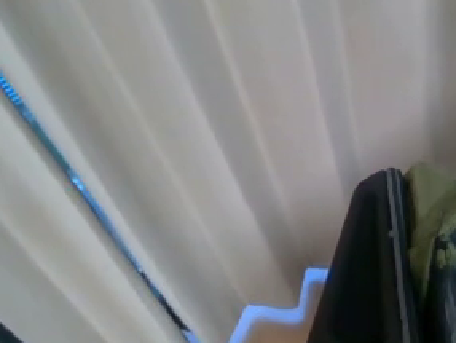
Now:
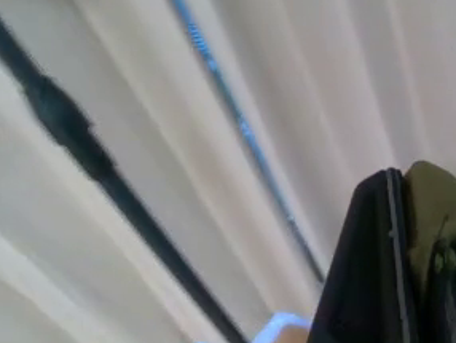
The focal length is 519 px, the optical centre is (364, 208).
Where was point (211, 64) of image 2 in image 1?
[25, 115]
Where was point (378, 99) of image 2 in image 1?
[219, 138]
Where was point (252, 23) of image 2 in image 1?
[71, 69]
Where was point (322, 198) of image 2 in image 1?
[173, 244]
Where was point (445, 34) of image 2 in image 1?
[279, 70]
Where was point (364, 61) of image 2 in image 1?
[199, 101]
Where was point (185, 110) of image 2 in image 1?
[0, 167]
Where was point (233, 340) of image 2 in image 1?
out of view
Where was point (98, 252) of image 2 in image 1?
out of view
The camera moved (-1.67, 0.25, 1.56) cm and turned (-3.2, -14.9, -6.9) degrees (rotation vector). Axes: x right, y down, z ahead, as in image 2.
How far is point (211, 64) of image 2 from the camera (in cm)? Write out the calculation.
Match in image 1: (25, 115)
Lens distortion: small
Corrected for the turn = (25, 115) rotated by (3.2, 14.9, 6.9) degrees = (203, 69)
Parallax in x = 203 - 211 = -8 px, too small to triangulate
Estimated depth ≈ 68.6 cm
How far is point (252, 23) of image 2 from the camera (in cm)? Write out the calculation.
Match in image 1: (71, 69)
Lens distortion: small
Corrected for the turn = (71, 69) rotated by (3.2, 14.9, 6.9) degrees = (244, 29)
Parallax in x = 244 - 252 = -8 px, too small to triangulate
Estimated depth ≈ 69.5 cm
